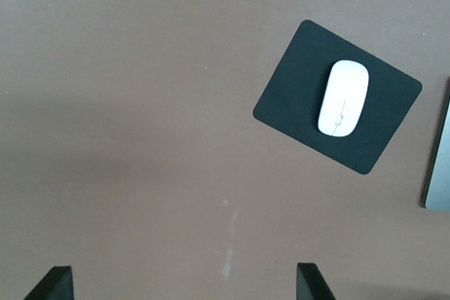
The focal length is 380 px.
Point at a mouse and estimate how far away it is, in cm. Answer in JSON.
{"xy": [349, 78], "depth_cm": 54.9}
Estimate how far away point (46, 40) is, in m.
0.56
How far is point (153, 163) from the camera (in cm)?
59.7
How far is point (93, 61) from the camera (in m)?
0.57
